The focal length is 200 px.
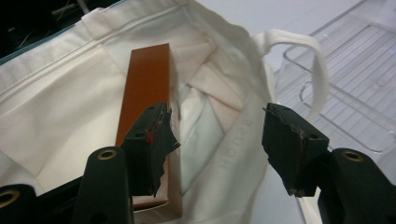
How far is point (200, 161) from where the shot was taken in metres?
0.226

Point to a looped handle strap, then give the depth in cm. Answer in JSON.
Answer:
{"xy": [319, 74], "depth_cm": 16.7}

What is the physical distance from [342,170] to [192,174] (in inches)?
6.82

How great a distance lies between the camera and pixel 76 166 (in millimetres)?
237

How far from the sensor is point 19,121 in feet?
0.680

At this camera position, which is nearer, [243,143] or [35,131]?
[243,143]

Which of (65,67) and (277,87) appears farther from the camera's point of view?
(277,87)

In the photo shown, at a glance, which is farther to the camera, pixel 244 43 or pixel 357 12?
pixel 357 12

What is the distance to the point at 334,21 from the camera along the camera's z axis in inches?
14.09

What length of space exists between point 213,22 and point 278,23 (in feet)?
0.651

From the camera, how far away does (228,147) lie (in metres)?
0.188

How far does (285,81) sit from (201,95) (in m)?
0.122

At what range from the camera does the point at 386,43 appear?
0.314 meters

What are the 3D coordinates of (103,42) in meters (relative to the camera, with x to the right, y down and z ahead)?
(-0.119, -0.088, 0.256)

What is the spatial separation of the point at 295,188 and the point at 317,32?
0.354 meters

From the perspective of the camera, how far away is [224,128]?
23.8 centimetres

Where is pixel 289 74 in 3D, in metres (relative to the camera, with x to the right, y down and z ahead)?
(0.132, -0.055, 0.294)

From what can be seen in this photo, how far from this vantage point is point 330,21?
359 millimetres
